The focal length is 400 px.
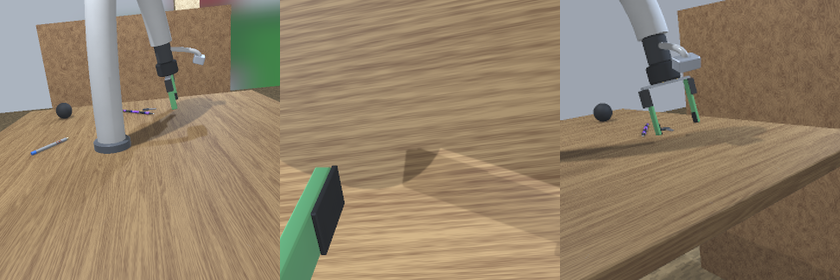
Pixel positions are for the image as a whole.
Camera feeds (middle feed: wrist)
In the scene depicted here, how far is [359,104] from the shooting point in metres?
0.169

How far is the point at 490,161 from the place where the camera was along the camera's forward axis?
16.8 centimetres

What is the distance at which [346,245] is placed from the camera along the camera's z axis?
20.2cm

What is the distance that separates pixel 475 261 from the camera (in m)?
0.191

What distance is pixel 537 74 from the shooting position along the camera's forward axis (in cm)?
14.8

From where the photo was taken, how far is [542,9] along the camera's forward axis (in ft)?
0.451

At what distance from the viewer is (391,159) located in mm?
177

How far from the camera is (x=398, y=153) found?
0.573 feet

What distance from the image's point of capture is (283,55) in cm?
16.6
